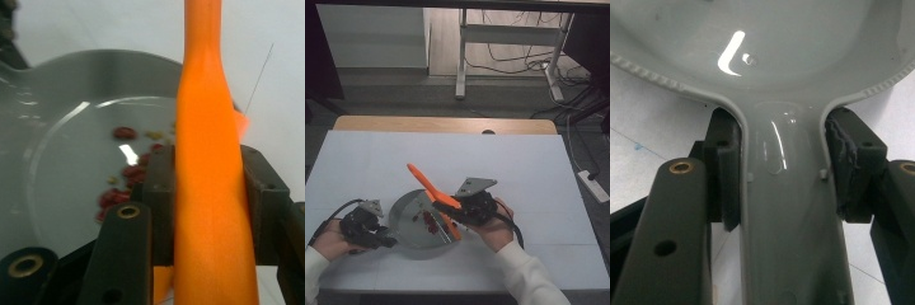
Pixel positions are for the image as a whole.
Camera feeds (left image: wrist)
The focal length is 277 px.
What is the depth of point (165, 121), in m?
0.222
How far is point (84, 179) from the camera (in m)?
0.190
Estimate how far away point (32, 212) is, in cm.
17.6
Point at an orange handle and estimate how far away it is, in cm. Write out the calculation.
Pixel: (209, 167)
Endpoints: (175, 154), (241, 151)
Size in pixels = √((241 − 175)² + (154 − 151)²) = 66 px
True size ≈ 2.2 cm
Depth = focal length × true size ÷ size in pixels = 277 × 2.2 ÷ 66 = 9.2 cm
